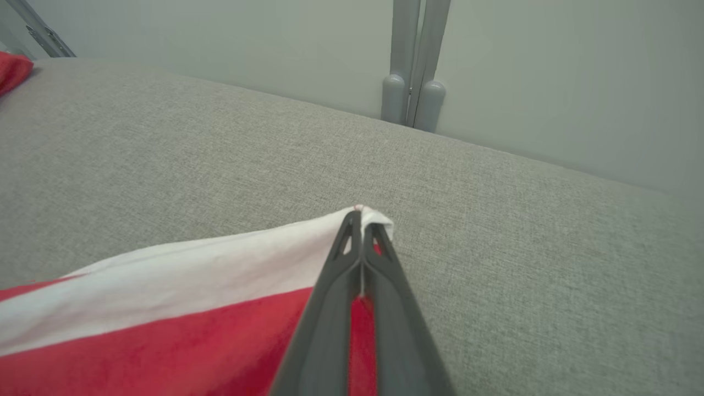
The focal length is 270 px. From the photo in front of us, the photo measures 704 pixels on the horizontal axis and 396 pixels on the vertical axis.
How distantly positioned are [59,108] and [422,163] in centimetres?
34.3

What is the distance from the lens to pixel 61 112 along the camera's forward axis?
24.3 cm

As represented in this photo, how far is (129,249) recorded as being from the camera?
0.157 metres

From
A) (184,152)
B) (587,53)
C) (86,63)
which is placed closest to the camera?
(184,152)

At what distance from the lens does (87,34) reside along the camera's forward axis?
0.665 m

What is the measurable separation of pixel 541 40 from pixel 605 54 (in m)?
0.078

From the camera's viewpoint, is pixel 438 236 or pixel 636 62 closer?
pixel 438 236

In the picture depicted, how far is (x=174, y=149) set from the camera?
0.206 metres

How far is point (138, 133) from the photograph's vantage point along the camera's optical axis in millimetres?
219

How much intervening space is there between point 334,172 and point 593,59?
39.0 cm

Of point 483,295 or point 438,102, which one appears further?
point 438,102

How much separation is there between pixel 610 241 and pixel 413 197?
0.392ft

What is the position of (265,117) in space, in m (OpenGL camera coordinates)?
(-0.073, 0.068, -0.232)

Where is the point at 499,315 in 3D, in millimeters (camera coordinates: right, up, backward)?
(73, -59, -133)

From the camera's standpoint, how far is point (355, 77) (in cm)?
50.0

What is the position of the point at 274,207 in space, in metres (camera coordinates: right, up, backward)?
(-0.049, -0.006, -0.172)

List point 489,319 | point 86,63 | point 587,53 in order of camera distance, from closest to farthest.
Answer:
point 489,319, point 86,63, point 587,53

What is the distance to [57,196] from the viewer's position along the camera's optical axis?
183 millimetres

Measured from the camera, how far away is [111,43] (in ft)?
2.172

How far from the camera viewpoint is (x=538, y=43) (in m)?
0.347

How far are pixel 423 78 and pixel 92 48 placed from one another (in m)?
0.896

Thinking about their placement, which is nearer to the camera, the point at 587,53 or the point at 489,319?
the point at 489,319

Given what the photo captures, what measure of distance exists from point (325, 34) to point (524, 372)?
49.6 centimetres
